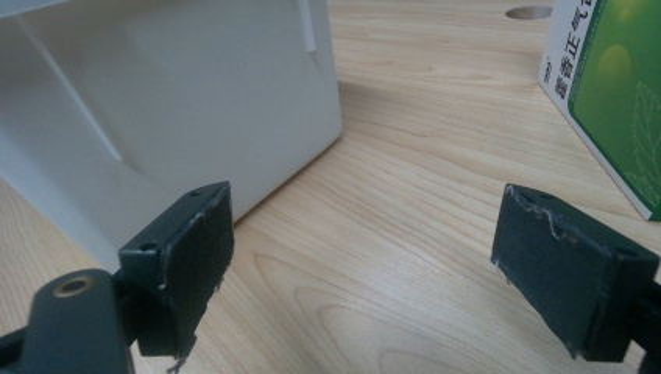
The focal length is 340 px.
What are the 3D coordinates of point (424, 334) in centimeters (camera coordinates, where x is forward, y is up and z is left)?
(12.4, -5.4, -3.5)

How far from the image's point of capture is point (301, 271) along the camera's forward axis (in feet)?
0.504

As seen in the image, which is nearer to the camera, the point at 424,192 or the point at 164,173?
the point at 164,173

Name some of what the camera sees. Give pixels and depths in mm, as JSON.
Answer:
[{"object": "green-and-white carton", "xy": [616, 94], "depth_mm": 157}]

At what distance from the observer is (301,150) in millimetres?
198

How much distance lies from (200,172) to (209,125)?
0.021m

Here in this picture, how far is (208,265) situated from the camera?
3.25 inches

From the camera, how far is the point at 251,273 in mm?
157

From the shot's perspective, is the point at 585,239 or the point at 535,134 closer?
the point at 585,239

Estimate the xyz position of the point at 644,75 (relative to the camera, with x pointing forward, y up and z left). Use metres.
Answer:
(0.140, 0.047, -0.131)

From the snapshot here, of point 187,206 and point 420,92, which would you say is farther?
point 420,92

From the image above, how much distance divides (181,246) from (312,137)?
14.1 centimetres

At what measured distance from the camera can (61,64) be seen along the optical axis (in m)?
0.099

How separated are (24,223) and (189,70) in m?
0.177

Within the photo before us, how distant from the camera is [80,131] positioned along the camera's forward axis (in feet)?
0.361

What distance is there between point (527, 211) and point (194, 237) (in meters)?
0.079

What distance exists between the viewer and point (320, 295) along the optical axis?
143mm

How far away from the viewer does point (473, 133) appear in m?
0.212
